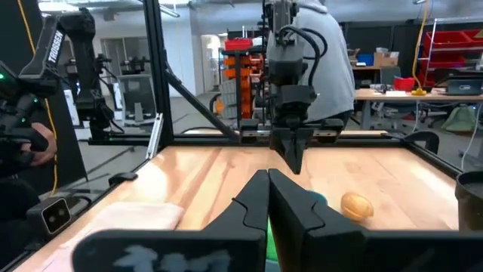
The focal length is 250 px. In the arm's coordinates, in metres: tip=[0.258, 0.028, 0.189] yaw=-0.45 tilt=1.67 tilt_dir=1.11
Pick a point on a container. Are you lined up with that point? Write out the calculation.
Container: at (469, 192)
Spot straight below the gripper: below the picture
Error right in the picture ≈ 0.248 m
Error up in the picture ≈ 0.153 m
Picture right, in the arm's axes = (cos(yaw), sin(yaw)) = (cos(-0.45), sin(-0.45)) = (0.900, -0.435)
Picture up, in the arm's axes = (-sin(yaw), cos(yaw)) = (0.435, 0.900)
Move = error right * picture right + error up * picture up = 0.248 * (0.900, -0.435) + 0.153 * (0.435, 0.900) = (0.290, 0.030) m
Goal = tip + move = (0.258, 0.028) + (0.290, 0.030) = (0.548, 0.058) m
Length of the move = sqrt(0.290^2 + 0.030^2) = 0.292 m
Lined up (within 0.02 m)? 0.292 >= 0.02, so no
